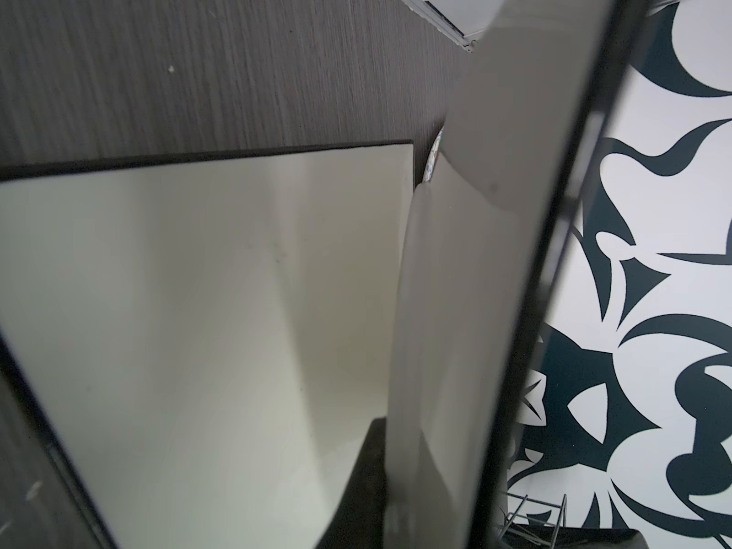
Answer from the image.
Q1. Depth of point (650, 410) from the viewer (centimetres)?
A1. 46.5 cm.

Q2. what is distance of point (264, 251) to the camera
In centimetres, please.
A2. 16.4 cm.

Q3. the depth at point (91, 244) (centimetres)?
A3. 11.7 cm.

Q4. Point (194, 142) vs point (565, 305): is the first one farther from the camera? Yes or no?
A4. No.

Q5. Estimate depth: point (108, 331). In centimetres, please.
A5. 12.2 cm.

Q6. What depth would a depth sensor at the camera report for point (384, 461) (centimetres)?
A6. 7.2 cm.

